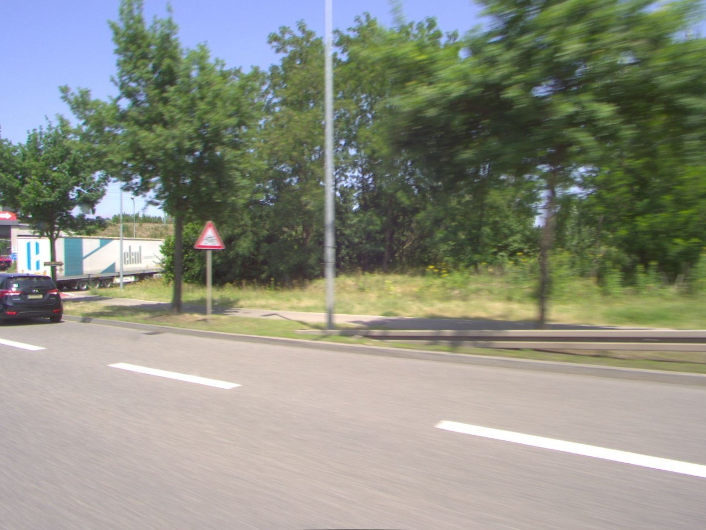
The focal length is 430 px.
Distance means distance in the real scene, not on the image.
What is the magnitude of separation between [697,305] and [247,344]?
1113cm

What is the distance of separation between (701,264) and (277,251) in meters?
17.6

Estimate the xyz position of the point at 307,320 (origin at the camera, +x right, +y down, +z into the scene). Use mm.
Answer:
(-1328, 1582, 12698)

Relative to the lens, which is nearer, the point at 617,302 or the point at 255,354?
the point at 255,354

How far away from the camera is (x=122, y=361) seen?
7.75 m

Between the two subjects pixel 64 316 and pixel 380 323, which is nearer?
pixel 380 323

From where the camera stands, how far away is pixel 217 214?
1504 centimetres

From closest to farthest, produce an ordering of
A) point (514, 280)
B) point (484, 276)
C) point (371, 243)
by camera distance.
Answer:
point (514, 280)
point (484, 276)
point (371, 243)

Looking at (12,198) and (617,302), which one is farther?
(12,198)

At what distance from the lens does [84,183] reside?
1944cm

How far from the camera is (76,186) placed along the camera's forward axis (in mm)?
19729

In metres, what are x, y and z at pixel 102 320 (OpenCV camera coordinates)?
(-8.10, 1.72, 13.91)

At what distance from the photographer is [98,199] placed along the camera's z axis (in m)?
20.3

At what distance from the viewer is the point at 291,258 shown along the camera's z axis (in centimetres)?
2258

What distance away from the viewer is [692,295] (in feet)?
44.5

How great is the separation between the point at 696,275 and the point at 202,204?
52.2 feet

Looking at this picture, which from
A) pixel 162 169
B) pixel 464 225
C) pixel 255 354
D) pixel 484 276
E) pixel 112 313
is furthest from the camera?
pixel 464 225

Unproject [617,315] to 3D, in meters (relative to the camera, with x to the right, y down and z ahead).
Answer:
(6.73, 1.23, 11.01)

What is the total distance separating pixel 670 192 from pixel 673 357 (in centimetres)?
947

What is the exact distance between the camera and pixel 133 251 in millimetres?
38224

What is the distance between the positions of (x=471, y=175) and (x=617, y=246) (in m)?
9.42

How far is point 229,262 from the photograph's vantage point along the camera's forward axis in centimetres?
2995

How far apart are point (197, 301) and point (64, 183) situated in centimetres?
743
